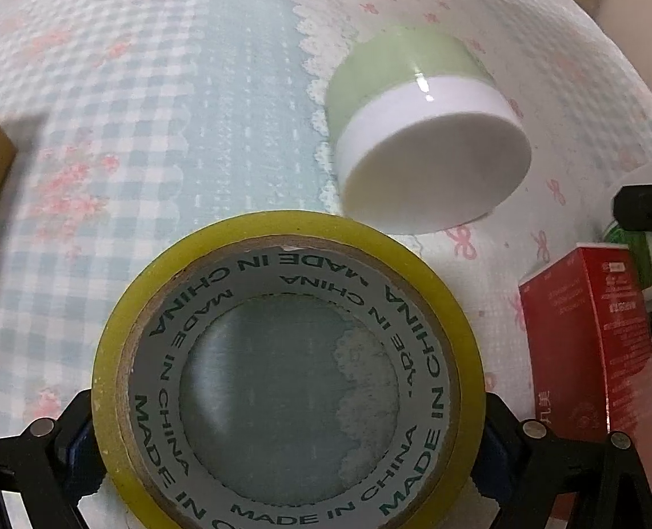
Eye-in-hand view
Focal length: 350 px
Which object has the greater depth, point (376, 285) or point (39, 96)?
Answer:
point (39, 96)
What's the range from the camera to point (164, 132)? No need to be exact.
Answer:
approx. 13 cm
Could you check which is nearer to the camera, point (176, 13) or point (357, 328)?
Answer:
point (357, 328)
